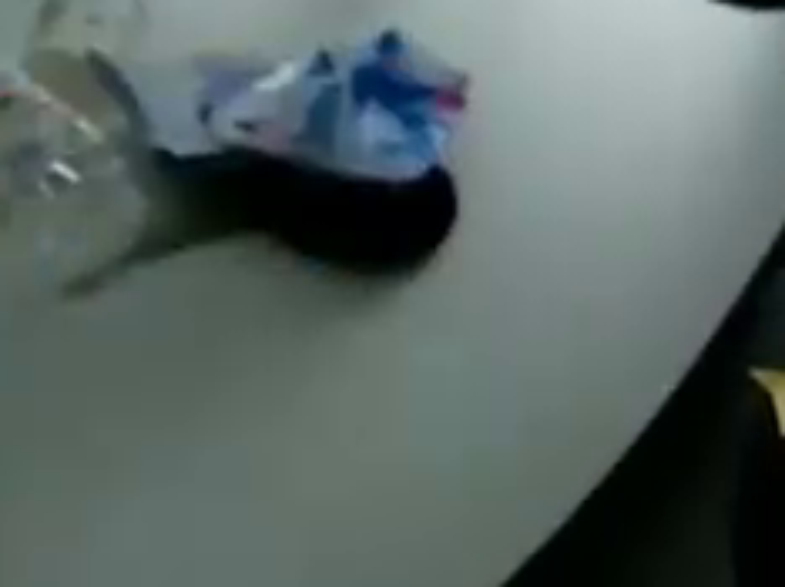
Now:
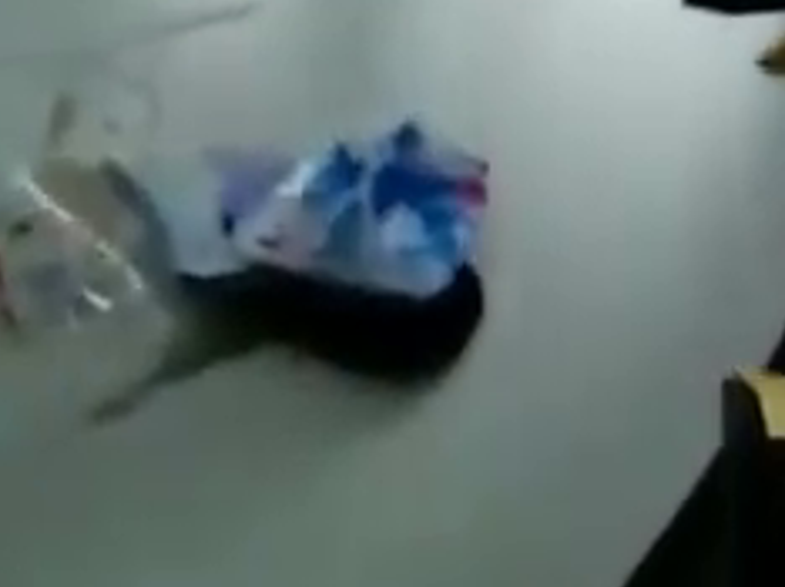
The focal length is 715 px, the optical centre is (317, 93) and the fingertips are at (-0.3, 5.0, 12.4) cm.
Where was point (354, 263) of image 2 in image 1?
[331, 150]
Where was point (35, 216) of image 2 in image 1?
[16, 94]
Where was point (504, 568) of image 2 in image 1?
[478, 462]
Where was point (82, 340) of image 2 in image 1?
[56, 215]
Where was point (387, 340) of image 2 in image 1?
[363, 233]
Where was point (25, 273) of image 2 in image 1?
[3, 152]
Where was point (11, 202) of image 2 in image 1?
out of view
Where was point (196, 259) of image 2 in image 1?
[173, 140]
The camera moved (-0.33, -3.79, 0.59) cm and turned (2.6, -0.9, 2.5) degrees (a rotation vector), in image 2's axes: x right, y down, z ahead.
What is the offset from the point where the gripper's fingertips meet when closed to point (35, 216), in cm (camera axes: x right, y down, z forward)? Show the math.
In image 1: (16, 94)
Lens distortion: too large to triangulate
Depth ≈ 32.5 cm
Right of the camera ≈ -13.7 cm
Down from the camera ≈ 6.0 cm
From the fingertips = (right, down, depth) - fingertips = (-13.7, 6.0, 32.5) - (-0.3, 5.0, 12.4) = (-13.4, 1.0, 20.1) cm
Between the fingers? no
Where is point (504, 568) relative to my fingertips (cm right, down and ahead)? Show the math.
In image 1: (478, 462)
Lens distortion: too large to triangulate
Depth ≈ 23.4 cm
Right of the camera ≈ 7.5 cm
Down from the camera ≈ 19.1 cm
From the fingertips = (right, down, depth) - fingertips = (7.5, 19.1, 23.4) - (-0.3, 5.0, 12.4) = (7.8, 14.1, 11.0) cm
Between the fingers? no
